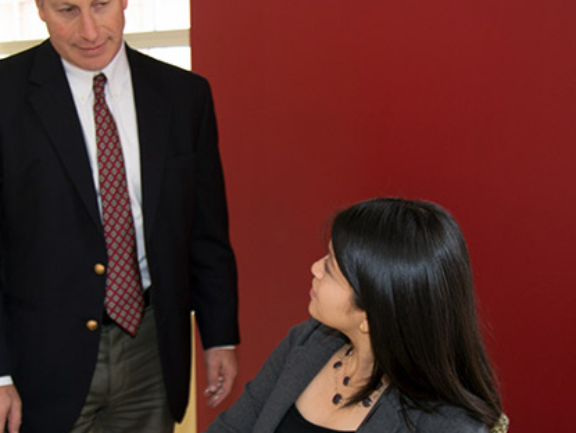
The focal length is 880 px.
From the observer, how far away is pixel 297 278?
2.47 m

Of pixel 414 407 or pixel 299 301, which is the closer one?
pixel 414 407

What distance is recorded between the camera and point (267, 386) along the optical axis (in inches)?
65.2

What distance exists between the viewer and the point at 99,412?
1985mm

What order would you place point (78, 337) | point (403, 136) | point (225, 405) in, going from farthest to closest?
point (225, 405) → point (403, 136) → point (78, 337)

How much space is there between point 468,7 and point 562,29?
0.23 meters

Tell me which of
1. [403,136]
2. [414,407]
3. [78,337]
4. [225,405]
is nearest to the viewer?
[414,407]

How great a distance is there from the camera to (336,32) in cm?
229

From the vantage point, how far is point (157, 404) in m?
2.01

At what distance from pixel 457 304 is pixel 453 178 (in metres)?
0.75

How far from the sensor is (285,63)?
2.43 metres

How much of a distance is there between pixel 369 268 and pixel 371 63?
958 millimetres

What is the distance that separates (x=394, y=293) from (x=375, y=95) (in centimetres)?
95

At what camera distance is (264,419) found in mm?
1560

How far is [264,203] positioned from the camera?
2.53m

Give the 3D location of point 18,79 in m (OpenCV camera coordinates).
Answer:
(-0.57, -0.29, 1.83)

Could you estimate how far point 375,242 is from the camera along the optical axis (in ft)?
4.52

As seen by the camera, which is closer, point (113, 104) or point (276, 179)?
point (113, 104)

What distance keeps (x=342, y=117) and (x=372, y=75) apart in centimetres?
14

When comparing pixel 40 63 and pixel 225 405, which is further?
pixel 225 405

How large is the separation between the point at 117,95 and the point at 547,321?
106cm

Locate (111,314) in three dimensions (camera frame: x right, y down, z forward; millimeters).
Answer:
(-379, 210, 1854)

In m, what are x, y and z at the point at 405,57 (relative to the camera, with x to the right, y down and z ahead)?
(0.28, -0.37, 2.14)
